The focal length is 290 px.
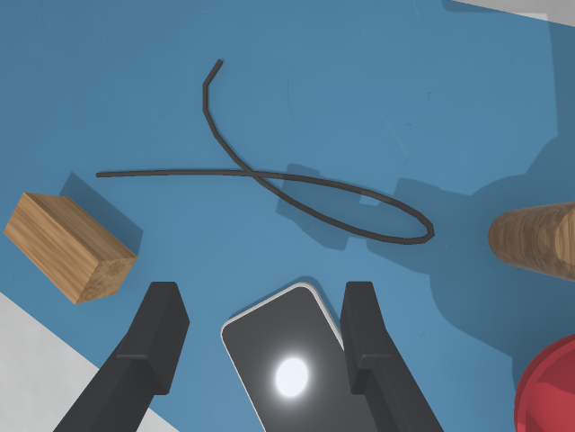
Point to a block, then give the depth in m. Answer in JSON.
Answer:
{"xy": [69, 247], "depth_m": 0.205}

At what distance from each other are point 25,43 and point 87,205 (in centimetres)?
17.3

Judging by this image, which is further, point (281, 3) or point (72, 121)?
point (72, 121)

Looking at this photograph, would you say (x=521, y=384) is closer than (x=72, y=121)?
Yes

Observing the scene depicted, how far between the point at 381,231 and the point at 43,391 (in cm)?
31.1

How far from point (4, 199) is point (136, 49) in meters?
0.187

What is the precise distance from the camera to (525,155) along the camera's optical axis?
164mm

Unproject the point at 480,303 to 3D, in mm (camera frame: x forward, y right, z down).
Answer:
(166, 109, 50)

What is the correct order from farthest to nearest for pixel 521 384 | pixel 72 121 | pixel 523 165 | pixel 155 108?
pixel 72 121
pixel 155 108
pixel 523 165
pixel 521 384

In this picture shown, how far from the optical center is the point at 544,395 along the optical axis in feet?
0.502

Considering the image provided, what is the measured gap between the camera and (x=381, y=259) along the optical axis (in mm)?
182

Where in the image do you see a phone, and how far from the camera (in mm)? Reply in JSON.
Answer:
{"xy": [295, 364], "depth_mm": 185}

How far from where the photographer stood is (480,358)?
16.5 cm

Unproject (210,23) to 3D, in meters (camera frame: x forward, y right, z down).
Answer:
(0.222, -0.058, -0.145)

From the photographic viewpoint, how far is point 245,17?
21.4cm

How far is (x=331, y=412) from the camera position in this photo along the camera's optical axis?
178 mm

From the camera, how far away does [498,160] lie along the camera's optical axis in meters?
0.167

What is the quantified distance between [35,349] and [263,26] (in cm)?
32.8

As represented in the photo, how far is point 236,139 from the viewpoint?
0.694ft

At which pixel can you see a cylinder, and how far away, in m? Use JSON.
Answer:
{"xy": [537, 238], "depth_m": 0.117}
